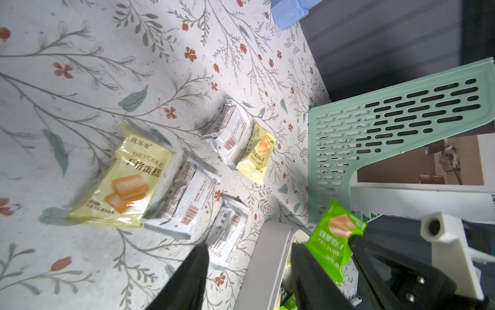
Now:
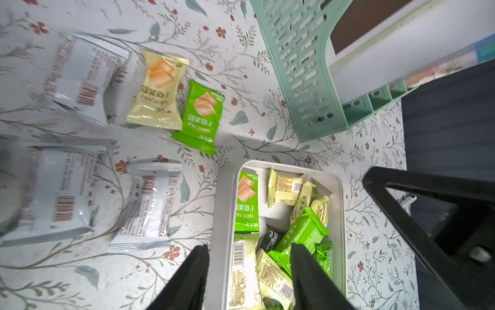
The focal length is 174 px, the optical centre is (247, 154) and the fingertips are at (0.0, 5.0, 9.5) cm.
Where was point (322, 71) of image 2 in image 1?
[345, 185]
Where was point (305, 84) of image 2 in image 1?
[329, 186]
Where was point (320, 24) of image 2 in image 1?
[353, 159]
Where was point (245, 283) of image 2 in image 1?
out of view
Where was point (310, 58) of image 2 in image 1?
[339, 173]
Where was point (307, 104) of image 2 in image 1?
[325, 199]
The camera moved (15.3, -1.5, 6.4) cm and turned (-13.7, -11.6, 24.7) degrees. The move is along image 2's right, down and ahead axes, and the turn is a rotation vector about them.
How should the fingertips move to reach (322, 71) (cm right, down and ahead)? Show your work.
Same point in image 1: (345, 185)
Lens distortion: small
Corrected for the turn = (345, 185) rotated by (13.7, 11.6, -24.7) degrees = (395, 86)
Disparity in x = 395 − 322 = 73 px
Pixels from centre = 395 − 247 = 148 px
Depth = (focal length × move right − pixels from centre × move ahead) / disparity = (174 × 15.3 − 148 × 6.4) / 73 = (2662.2 − 947.2) / 73 = 1715 / 73 = 23.5 cm
Right of the camera ≈ 10.2 cm
Down from the camera ≈ -10.5 cm
Offset = (right, down, depth) − fingertips = (10.2, -10.5, 23.5) − (0.0, 5.0, 9.5) = (10.2, -15.5, 14.0) cm
Between the fingers? no
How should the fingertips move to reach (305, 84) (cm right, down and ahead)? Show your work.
Same point in image 1: (329, 186)
Lens distortion: small
Corrected for the turn = (329, 186) rotated by (13.7, 11.6, -24.7) degrees = (375, 96)
Disparity in x = 375 − 305 = 70 px
Pixels from centre = 375 − 247 = 128 px
Depth = (focal length × move right − pixels from centre × move ahead) / disparity = (174 × 15.3 − 128 × 6.4) / 70 = (2662.2 − 819.2) / 70 = 1843 / 70 = 26.3 cm
Right of the camera ≈ 8.8 cm
Down from the camera ≈ -9.9 cm
Offset = (right, down, depth) − fingertips = (8.8, -9.9, 26.3) − (0.0, 5.0, 9.5) = (8.8, -14.9, 16.8) cm
Between the fingers? no
